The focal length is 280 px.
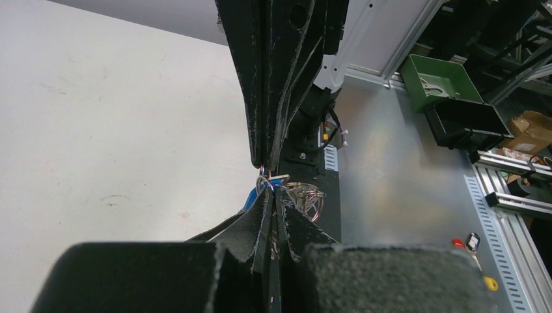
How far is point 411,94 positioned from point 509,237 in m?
0.423

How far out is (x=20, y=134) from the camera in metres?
0.480

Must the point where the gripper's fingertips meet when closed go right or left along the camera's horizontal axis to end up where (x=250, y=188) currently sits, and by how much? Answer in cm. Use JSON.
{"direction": "left", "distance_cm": 5.2}

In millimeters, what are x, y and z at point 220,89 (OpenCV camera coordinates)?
(-136, -161, 656)

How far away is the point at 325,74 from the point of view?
1.583 feet

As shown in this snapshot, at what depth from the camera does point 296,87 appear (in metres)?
0.165

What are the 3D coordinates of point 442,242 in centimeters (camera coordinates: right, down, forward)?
(32.7, 16.6, 56.1)

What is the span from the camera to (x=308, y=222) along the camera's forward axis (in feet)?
0.314

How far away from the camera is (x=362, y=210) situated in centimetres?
55.6

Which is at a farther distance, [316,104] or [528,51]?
[528,51]

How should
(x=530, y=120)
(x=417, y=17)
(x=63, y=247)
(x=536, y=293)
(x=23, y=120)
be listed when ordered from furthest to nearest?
(x=530, y=120) > (x=417, y=17) > (x=536, y=293) > (x=23, y=120) > (x=63, y=247)

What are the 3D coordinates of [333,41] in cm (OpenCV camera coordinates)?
(3.2, -7.0, 16.7)

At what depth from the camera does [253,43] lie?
0.126m

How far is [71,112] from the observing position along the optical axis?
1.733 feet

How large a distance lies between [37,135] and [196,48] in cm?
39.7

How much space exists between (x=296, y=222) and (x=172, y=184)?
442mm

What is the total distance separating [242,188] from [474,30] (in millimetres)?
1895

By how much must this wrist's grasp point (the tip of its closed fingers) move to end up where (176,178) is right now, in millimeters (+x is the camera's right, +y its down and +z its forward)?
(-183, 17, 352)

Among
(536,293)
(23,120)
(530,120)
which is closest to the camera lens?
(23,120)

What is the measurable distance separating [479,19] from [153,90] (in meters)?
1.876

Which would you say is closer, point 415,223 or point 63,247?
point 63,247

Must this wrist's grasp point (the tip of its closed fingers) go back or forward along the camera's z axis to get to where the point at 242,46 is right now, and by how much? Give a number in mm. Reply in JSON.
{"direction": "back", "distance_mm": 22}

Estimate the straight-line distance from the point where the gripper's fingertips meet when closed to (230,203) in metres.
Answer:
0.366

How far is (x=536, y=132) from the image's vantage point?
2017 mm

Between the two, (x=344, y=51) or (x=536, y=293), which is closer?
(x=344, y=51)

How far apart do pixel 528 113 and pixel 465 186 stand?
6.846ft

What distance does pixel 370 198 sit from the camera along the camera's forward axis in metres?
0.580
